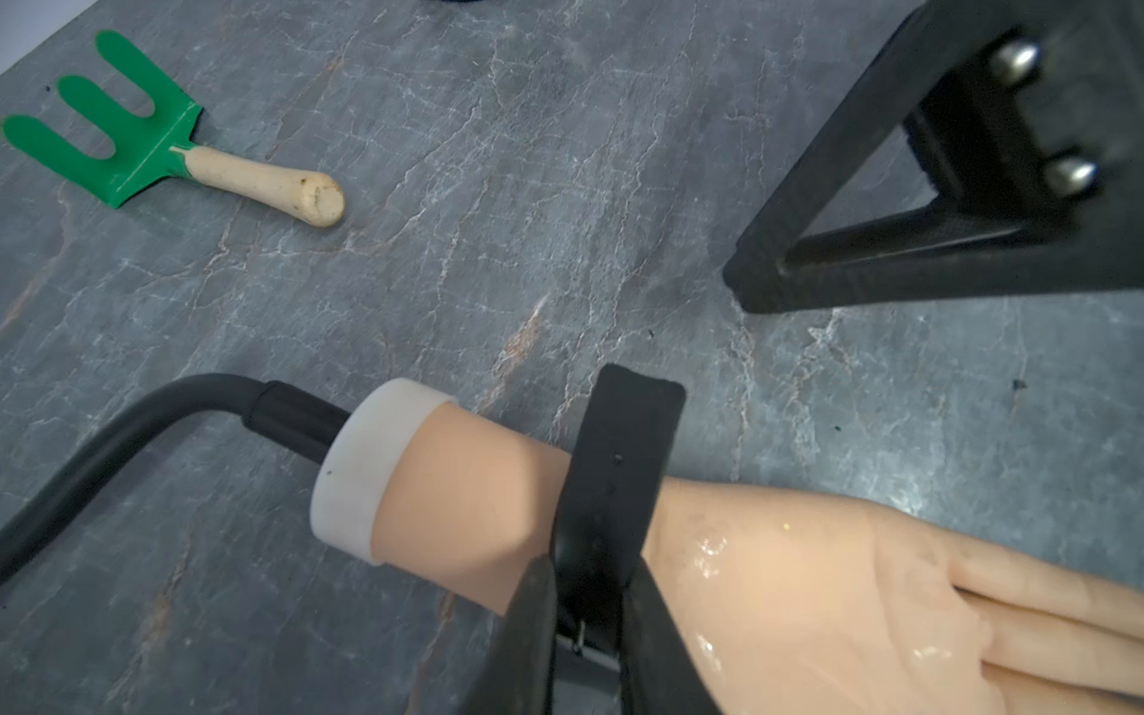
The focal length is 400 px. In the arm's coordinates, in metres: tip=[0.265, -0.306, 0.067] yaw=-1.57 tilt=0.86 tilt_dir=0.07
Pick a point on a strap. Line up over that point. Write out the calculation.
Strap: pixel (618, 469)
Where the gripper would land: (577, 579)
Error right in the picture ≈ 0.011 m
Error up in the picture ≈ 0.022 m
Picture right, in the arm's axes = (cos(yaw), sin(yaw)) = (cos(-1.57), sin(-1.57)) = (0.001, -1.000)
Picture up, in the arm's axes = (-sin(yaw), cos(yaw)) = (1.000, 0.001)
Move = error right · picture right + error up · picture up = 0.011 · (0.001, -1.000) + 0.022 · (1.000, 0.001) = (0.022, -0.011) m
Goal = tip + move = (0.265, -0.306) + (0.022, -0.011) = (0.287, -0.317) m
Distance to move = √(0.022² + (-0.011)²) = 0.025 m
Lined up already (within 0.02 m)? 0.025 ≥ 0.02, so no
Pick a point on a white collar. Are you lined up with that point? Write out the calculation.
White collar: pixel (365, 469)
Where the gripper would land: (577, 579)
Error right in the picture ≈ -0.054 m
Error up in the picture ≈ 0.024 m
Picture right, in the arm's axes = (cos(yaw), sin(yaw)) = (cos(-1.57), sin(-1.57)) = (0.001, -1.000)
Picture up, in the arm's axes = (-sin(yaw), cos(yaw)) = (1.000, 0.001)
Move = error right · picture right + error up · picture up = -0.054 · (0.001, -1.000) + 0.024 · (1.000, 0.001) = (0.024, 0.054) m
Goal = tip + move = (0.265, -0.306) + (0.024, 0.054) = (0.289, -0.252) m
Distance to move = √(0.024² + 0.054²) = 0.059 m
Lined up (within 0.02 m)? 0.059 ≥ 0.02, so no
